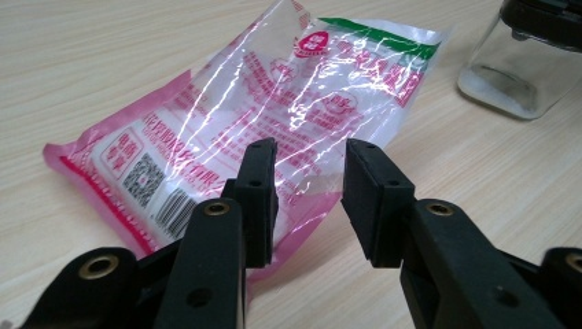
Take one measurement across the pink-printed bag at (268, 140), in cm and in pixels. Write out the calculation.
Physical span ≈ 22.3 cm
Edges: (119, 233), (439, 34)
Span in pixels = sqrt((439 - 119)^2 + (233 - 34)^2) = 377 px
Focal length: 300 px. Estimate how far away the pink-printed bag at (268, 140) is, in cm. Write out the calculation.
Distance from the camera = focal length * physical span / span in pixels = 300 * 22.3 / 377 = 17.7 cm
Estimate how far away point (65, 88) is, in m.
0.231
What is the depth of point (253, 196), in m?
0.079
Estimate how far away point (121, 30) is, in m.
0.282
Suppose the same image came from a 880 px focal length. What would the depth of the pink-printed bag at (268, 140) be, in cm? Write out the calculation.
Distance from the camera = focal length * physical span / span in pixels = 880 * 22.3 / 377 = 52.1 cm
